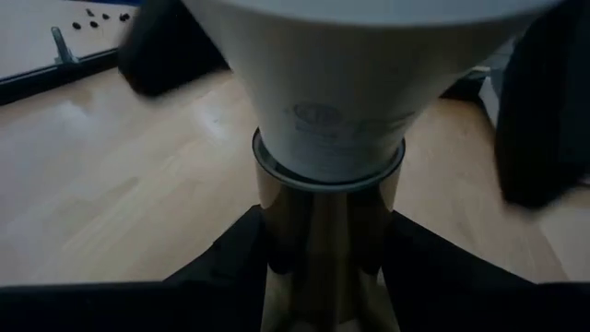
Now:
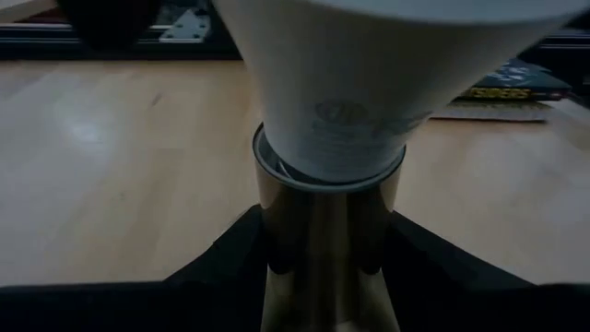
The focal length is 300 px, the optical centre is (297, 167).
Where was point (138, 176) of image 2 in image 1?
hidden
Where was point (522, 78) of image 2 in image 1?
out of view
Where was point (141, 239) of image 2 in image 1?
hidden
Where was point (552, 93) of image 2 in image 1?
out of view
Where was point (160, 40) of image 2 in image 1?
hidden
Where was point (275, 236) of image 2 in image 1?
on the gripper
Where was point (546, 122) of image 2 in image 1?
out of view
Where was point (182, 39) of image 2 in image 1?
hidden
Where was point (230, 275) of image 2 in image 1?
on the gripper
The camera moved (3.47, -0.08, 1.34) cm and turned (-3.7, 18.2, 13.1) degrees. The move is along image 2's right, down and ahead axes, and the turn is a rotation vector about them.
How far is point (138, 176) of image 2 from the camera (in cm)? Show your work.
Same point in image 1: hidden, so can't triangulate
Depth ≈ 18.4 cm
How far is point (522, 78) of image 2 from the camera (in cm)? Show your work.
Same point in image 1: out of view, so can't triangulate
Depth ≈ 27.6 cm
